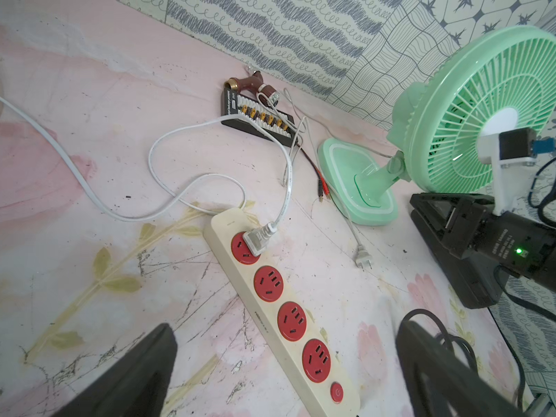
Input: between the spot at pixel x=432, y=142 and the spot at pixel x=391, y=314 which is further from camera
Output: Probably the spot at pixel x=391, y=314.
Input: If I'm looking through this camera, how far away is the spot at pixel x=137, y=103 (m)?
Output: I'd estimate 0.321 m.
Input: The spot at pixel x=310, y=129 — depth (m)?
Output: About 0.516 m from the camera.
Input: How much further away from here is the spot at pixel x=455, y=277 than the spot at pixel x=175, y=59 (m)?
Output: That's about 0.114 m.
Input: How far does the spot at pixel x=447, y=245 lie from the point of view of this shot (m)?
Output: Depth: 0.293 m.
